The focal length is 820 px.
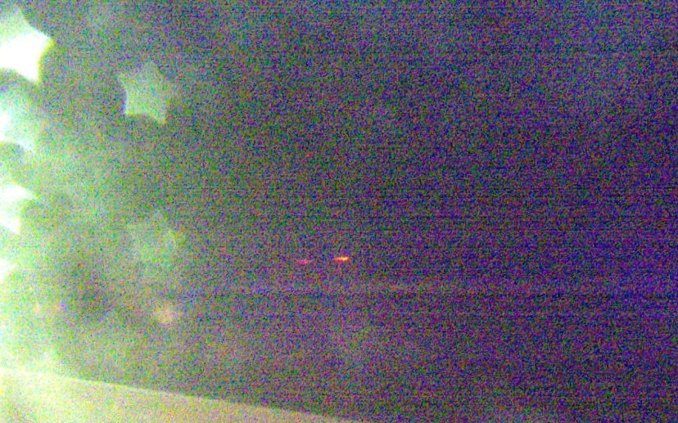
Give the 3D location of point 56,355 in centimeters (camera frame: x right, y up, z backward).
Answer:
(-239, -120, -700)

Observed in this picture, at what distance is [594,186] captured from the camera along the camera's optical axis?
3862 cm

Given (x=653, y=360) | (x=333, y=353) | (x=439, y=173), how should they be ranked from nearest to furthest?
1. (x=653, y=360)
2. (x=333, y=353)
3. (x=439, y=173)

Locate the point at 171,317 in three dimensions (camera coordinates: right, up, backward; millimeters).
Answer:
(-1451, -904, -7156)

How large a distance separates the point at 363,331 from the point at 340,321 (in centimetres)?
29

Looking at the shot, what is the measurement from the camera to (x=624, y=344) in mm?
3993

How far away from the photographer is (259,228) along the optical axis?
54.6 metres

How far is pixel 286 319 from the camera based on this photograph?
602cm

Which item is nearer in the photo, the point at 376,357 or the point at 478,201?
the point at 376,357

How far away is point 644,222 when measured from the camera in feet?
101

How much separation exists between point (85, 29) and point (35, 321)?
7528mm

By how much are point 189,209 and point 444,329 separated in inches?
99.2

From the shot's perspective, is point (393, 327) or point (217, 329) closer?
point (393, 327)

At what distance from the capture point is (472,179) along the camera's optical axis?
1576 inches

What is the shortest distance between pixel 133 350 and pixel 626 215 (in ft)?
89.1

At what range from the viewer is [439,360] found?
4354 millimetres

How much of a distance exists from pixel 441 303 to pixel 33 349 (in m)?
3.94

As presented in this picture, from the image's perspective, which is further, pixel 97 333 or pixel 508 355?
pixel 97 333

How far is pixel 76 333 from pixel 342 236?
47.3 metres

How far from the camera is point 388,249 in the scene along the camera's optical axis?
217 inches

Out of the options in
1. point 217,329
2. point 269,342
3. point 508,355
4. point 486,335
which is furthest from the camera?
point 217,329

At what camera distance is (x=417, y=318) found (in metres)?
5.23

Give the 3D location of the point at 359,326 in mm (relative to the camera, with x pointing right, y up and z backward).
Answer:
(141, -762, -5518)
